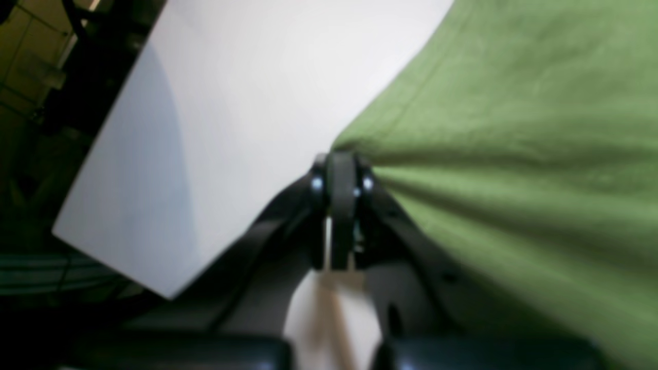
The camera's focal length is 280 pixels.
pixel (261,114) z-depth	23.0 centimeters
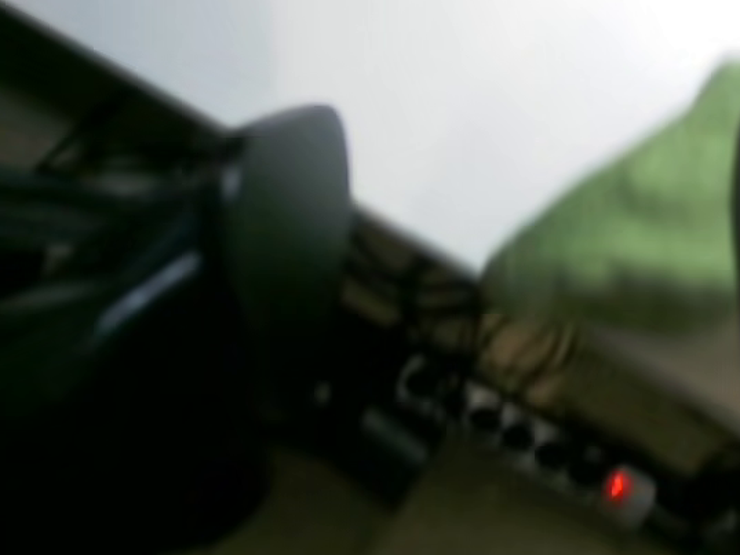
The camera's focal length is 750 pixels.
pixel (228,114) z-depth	22.4 centimeters
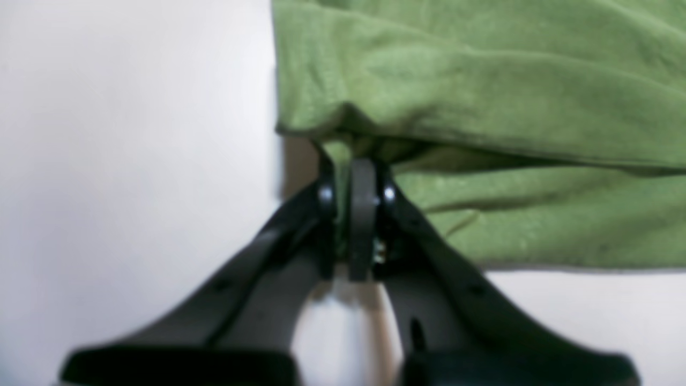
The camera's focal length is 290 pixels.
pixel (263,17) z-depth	12.6 centimeters
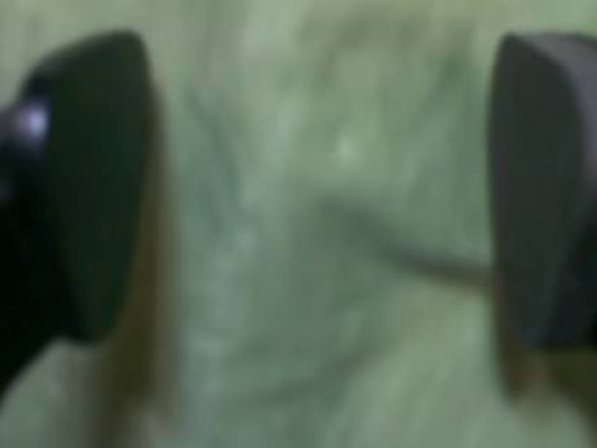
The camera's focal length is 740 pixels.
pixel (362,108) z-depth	11.6 centimeters
